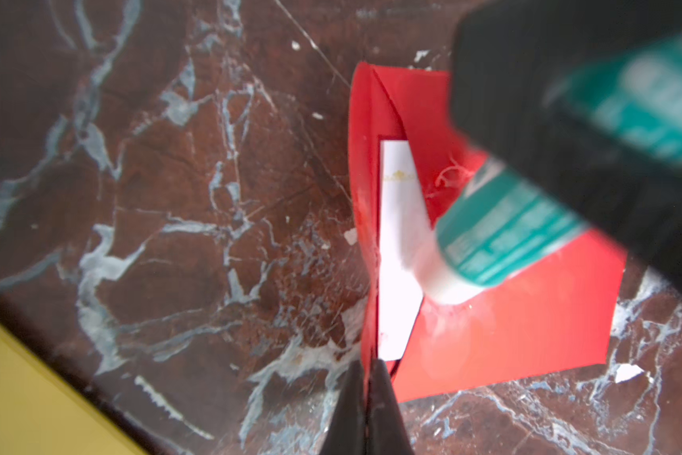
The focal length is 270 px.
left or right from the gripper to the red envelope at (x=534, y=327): Right
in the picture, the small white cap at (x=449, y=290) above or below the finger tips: Above
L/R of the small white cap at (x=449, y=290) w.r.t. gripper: Right
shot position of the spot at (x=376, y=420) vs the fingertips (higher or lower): Lower
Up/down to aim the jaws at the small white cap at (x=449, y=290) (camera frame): Up
